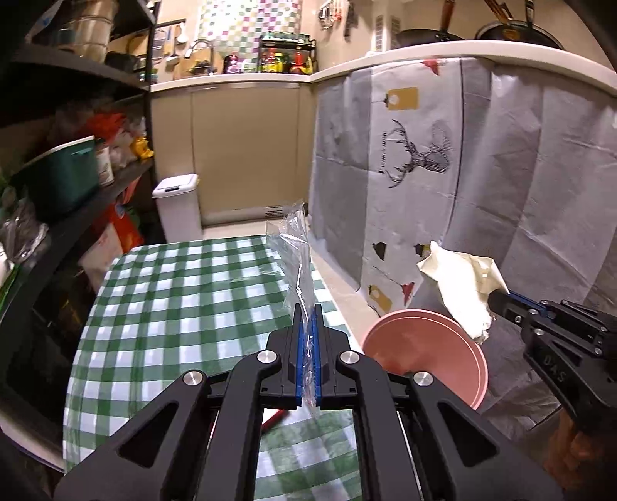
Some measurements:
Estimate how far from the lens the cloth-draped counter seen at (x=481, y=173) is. 32.1 centimeters
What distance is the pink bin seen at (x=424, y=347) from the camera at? 44.2 centimeters
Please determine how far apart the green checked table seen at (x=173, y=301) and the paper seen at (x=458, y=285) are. 42.1 centimeters
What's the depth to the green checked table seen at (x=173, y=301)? 36.8 centimeters
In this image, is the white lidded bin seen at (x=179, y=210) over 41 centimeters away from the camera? yes
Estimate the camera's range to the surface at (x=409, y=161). 52.1 centimeters
